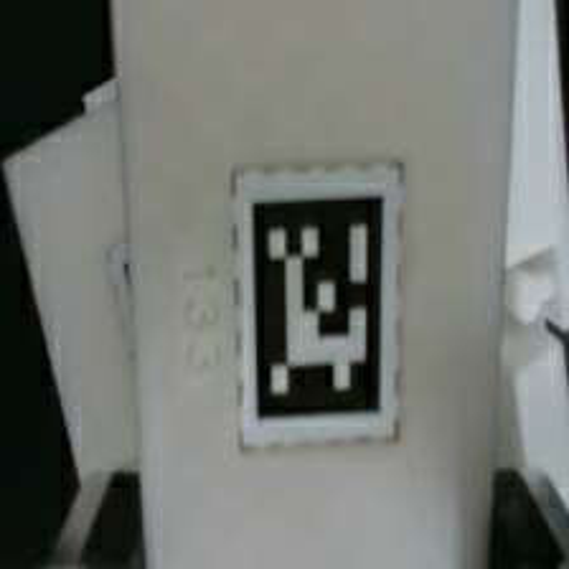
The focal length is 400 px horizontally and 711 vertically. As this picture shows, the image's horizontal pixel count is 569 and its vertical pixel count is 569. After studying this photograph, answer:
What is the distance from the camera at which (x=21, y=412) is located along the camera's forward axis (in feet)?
0.832

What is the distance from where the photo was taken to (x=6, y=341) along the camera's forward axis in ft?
0.807

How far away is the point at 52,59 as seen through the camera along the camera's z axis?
217 millimetres

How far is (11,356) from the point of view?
24.8cm

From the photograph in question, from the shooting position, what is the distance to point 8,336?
0.246 meters

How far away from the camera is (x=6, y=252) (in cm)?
23.9

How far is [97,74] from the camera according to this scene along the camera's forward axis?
0.708 ft

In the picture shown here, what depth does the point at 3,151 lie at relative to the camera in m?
0.225
